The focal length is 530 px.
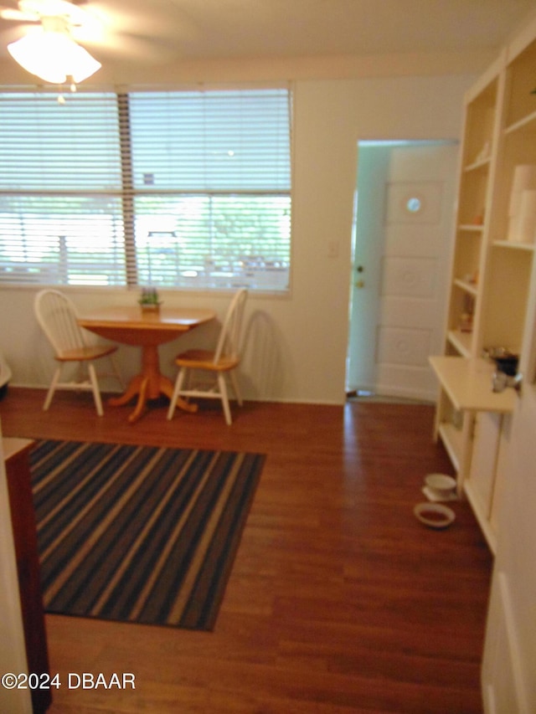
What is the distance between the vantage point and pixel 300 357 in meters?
3.94

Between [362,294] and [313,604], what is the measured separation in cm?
263

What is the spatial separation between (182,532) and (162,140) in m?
2.77

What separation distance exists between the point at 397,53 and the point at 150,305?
2318 mm

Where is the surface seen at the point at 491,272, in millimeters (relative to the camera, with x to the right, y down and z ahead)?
(1015, -385, 2395)

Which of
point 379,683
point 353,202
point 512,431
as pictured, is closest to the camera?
point 512,431

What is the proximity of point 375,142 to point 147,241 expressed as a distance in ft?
5.85

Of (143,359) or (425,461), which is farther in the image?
(143,359)

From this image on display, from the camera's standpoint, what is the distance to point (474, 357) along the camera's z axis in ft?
8.15

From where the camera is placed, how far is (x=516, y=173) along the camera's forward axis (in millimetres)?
2225

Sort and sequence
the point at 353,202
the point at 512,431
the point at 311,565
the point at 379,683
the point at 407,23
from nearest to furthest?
the point at 512,431
the point at 379,683
the point at 311,565
the point at 407,23
the point at 353,202

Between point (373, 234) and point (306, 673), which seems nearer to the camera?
point (306, 673)

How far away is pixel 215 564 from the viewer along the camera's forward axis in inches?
83.2

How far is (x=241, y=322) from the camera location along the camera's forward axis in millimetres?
3859

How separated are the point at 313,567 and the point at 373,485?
76 centimetres

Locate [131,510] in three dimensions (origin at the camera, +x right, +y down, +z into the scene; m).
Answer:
(-0.65, 0.73, 2.49)

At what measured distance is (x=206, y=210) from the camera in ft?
12.6

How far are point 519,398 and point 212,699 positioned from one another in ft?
3.98

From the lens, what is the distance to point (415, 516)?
2457 millimetres

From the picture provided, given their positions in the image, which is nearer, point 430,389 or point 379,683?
point 379,683

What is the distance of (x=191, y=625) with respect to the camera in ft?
5.91

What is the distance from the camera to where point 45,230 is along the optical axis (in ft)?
13.3

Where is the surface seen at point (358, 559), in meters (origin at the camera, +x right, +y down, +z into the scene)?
(0.37, 0.83, 2.16)
